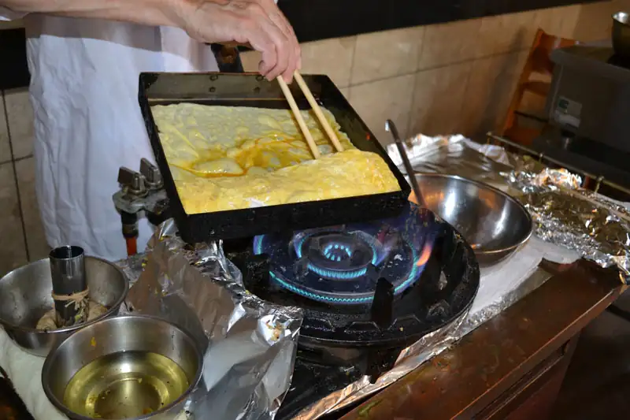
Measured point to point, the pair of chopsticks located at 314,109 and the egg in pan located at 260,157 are 9.5 cm apart.
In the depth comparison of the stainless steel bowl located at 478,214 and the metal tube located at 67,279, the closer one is the metal tube.
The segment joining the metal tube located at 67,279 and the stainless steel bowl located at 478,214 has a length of 58.6 cm.
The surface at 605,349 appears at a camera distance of 146.8 cm.
